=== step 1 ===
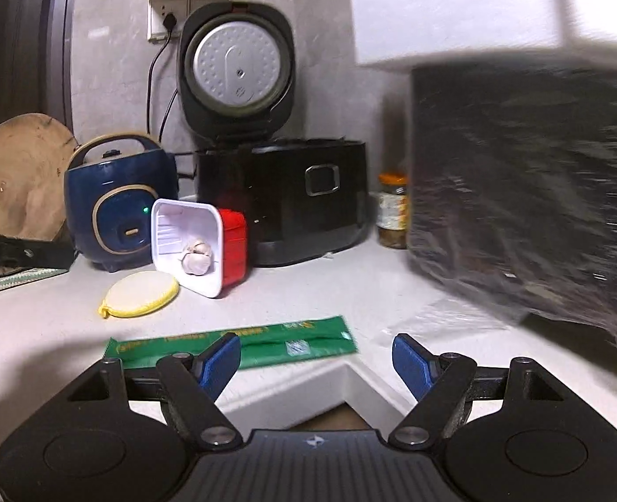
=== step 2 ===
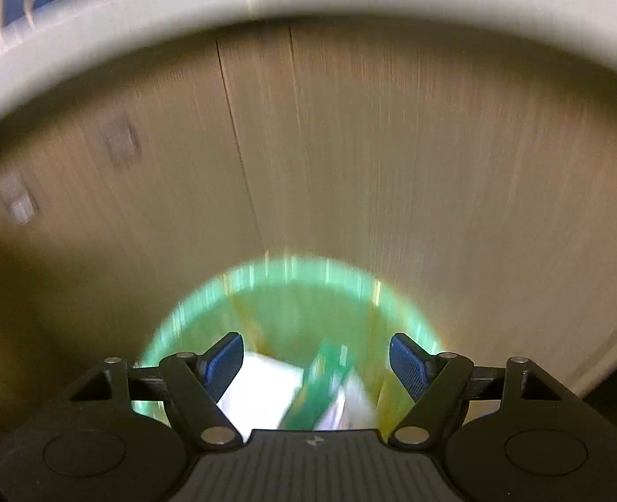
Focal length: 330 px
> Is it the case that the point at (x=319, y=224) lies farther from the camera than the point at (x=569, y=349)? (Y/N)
Y
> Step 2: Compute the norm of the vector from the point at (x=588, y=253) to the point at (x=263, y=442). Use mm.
My estimate is 222 millimeters.
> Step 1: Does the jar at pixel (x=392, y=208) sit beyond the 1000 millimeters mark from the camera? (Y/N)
N
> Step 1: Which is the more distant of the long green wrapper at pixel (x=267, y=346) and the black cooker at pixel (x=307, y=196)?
The black cooker is further away.
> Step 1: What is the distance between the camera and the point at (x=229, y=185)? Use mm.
Looks like 448 millimeters.
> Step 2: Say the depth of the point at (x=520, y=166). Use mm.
Close to 174 millimeters.
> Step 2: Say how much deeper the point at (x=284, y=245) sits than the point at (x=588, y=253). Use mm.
The point at (x=284, y=245) sits 286 millimeters further back.
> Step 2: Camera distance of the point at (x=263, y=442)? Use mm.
Depth: 53 millimeters.
